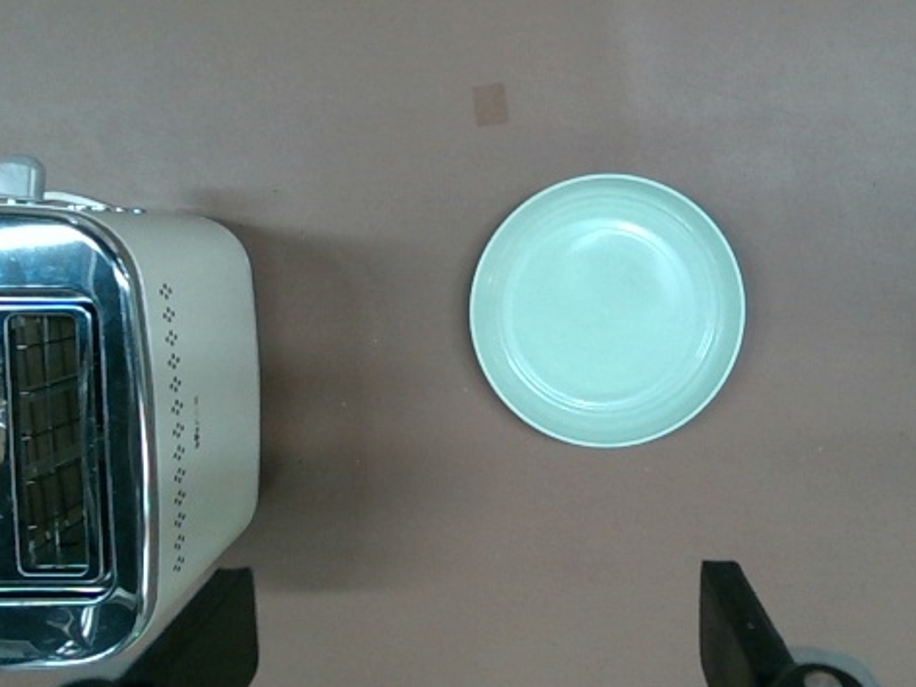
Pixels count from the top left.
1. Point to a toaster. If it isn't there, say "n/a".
<196, 387>
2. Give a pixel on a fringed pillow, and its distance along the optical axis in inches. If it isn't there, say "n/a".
n/a
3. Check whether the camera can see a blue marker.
no
